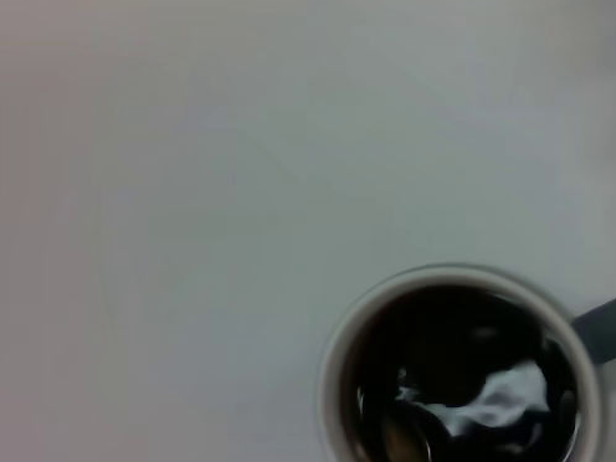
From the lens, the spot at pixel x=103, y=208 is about 14 inches away.
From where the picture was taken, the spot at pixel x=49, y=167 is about 14 inches away.
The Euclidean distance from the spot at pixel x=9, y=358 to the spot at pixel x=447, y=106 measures 9 inches.
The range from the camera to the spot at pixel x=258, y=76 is 13 inches.
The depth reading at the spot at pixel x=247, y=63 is 14 inches.
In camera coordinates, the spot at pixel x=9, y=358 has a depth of 14 inches.
